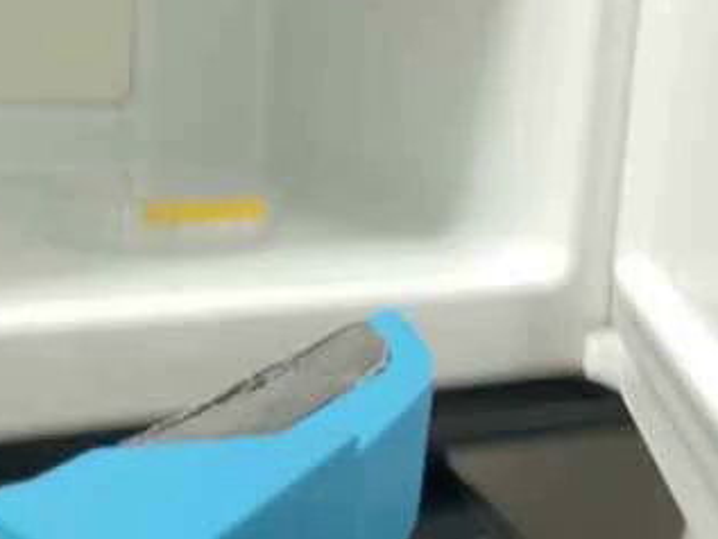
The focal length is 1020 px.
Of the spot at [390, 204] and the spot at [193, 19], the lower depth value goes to the spot at [390, 204].
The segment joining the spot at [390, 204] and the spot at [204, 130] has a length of 0.142 meters.
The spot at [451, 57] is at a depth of 0.403 meters.
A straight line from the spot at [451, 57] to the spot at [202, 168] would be 0.183 meters long.
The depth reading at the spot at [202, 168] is 0.538 meters.
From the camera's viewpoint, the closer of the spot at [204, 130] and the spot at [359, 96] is the spot at [359, 96].
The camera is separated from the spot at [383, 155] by 0.453 meters.
